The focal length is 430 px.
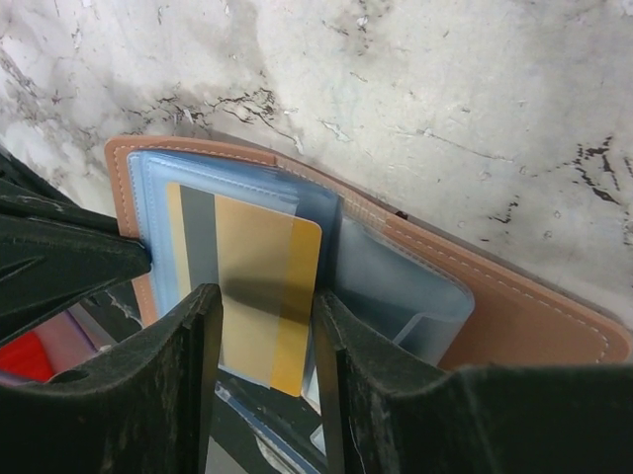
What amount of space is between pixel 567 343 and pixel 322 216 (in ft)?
0.221

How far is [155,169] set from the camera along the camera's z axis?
0.437 ft

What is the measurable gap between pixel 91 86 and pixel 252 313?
14.1 centimetres

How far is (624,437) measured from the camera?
0.032 m

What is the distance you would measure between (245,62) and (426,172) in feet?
0.216

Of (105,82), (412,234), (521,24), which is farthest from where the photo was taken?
(105,82)

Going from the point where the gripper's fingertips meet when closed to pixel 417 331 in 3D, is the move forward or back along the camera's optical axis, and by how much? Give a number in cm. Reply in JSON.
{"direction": "back", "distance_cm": 2.9}

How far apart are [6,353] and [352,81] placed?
70.6 cm

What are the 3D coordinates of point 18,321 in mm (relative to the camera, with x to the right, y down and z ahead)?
(-114, 32, 153)

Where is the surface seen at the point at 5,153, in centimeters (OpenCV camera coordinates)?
(-26.7, -7.2, 34.5)

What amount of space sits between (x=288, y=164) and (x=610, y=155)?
83 millimetres

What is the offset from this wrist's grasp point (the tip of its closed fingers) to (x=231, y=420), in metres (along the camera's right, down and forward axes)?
(-0.033, 0.090, 0.105)

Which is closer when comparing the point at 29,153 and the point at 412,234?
the point at 412,234

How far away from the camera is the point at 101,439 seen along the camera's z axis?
51 millimetres

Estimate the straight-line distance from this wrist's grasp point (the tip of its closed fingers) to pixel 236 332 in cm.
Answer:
2.3

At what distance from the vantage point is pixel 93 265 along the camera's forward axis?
0.149 meters

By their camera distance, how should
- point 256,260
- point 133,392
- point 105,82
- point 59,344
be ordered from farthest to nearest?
point 59,344 > point 105,82 > point 256,260 > point 133,392

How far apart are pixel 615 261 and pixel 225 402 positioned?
216 millimetres

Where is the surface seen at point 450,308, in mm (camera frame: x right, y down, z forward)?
(34, 18, 113)

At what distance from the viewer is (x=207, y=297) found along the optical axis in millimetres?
126

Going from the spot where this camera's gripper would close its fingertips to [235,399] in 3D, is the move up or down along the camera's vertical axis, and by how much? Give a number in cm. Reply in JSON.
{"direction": "down", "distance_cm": 7.3}

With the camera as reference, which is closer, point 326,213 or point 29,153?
point 326,213

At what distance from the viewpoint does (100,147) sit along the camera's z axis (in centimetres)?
22.2

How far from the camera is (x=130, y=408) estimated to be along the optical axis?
0.194 ft

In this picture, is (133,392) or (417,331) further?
(417,331)

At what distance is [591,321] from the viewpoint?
3.82 inches

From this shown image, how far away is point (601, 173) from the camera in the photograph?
0.283ft
